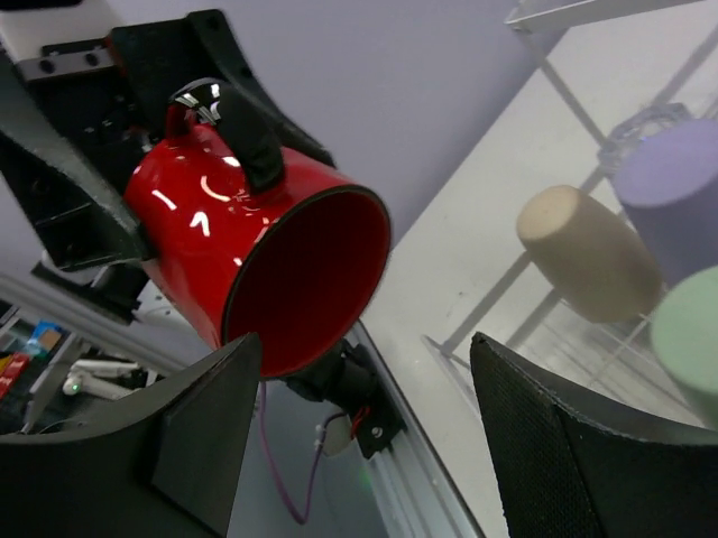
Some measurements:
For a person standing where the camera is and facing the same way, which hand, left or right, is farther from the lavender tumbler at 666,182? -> left
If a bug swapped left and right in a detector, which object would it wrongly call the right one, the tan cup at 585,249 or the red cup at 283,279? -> the red cup
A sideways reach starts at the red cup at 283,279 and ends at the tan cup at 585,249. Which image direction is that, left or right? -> right
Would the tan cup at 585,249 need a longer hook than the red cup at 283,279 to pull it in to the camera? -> yes
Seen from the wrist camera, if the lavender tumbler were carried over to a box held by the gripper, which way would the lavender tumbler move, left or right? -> left
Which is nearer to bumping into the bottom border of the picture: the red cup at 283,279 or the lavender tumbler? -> the red cup
